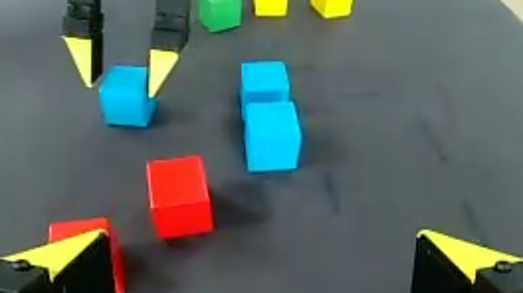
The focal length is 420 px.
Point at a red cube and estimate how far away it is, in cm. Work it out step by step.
Position in the image: (175, 183)
Edges: (173, 158), (185, 237)
Apparent size = √((185 - 173)² + (237 - 158)²) = 80 px
Physical size ≈ 4.2 cm
Depth = focal length × physical size / apparent size = 420 × 4.2 / 80 = 22.1 cm
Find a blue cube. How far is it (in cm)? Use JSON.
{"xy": [127, 103], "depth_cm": 25.9}
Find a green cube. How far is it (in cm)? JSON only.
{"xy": [218, 0], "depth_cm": 36.2}
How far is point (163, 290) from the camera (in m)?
0.185
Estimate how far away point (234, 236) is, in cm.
21.4
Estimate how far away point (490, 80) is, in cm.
34.4
